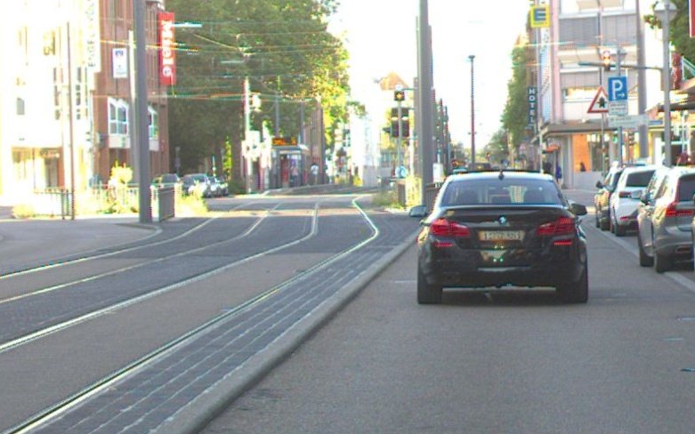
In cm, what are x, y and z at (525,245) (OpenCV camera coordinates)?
(188, 29, 3214)

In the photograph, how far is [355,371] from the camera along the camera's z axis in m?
23.4

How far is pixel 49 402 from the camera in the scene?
19824 millimetres

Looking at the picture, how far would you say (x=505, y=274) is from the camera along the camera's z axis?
106 ft

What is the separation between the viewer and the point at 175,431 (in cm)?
1720

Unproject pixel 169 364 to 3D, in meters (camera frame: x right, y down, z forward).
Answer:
(-1.36, 1.12, 23.58)

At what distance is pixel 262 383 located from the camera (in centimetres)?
2100

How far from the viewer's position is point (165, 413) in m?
18.6

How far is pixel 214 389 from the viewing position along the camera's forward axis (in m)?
20.2

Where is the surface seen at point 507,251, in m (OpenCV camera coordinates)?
(1.70, 0.36, 32.35)

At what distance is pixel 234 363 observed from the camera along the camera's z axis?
23.3 meters

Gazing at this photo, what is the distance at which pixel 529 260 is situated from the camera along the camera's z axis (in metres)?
32.3
